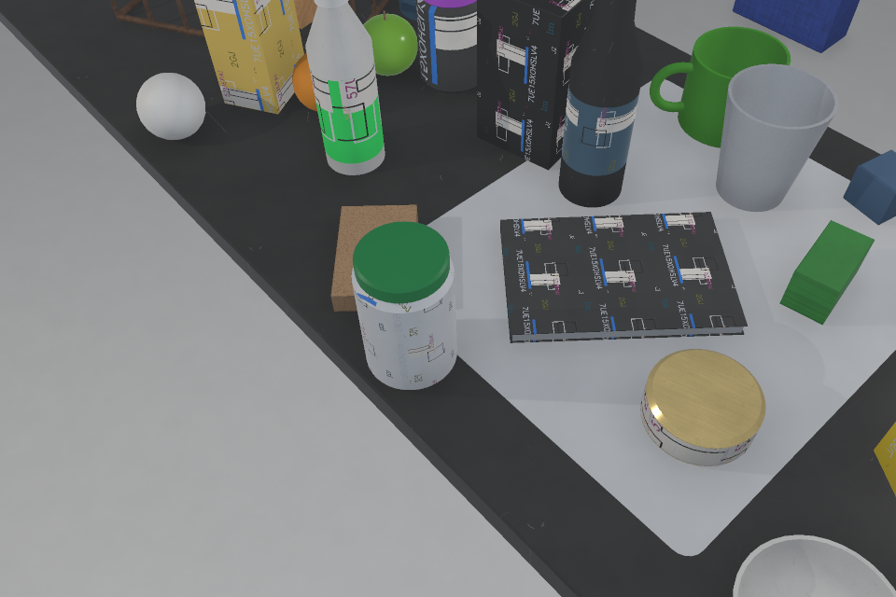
<question>Depth of the mug at (710,85) from the viewer (centimeters)?</question>
<answer>Roughly 76.3 cm</answer>
<question>I'd like to know which is nearer the camera: the box at (826,271) or the jar at (406,304).</question>
<answer>The jar</answer>
<question>The cup at (767,147) — depth (centimeters)?</question>
<answer>Roughly 67.9 cm</answer>
<question>What distance is the spot at (812,21) from the camera at (centimeters)?</question>
<answer>Roughly 214.4 cm</answer>
<question>Could you estimate how far the spot at (646,323) is from the camera (centimeters)?</question>
<answer>Roughly 65.6 cm</answer>
<question>Which is the more faraway one, the spot at (98,331) or the spot at (735,189)?</question>
<answer>The spot at (98,331)</answer>
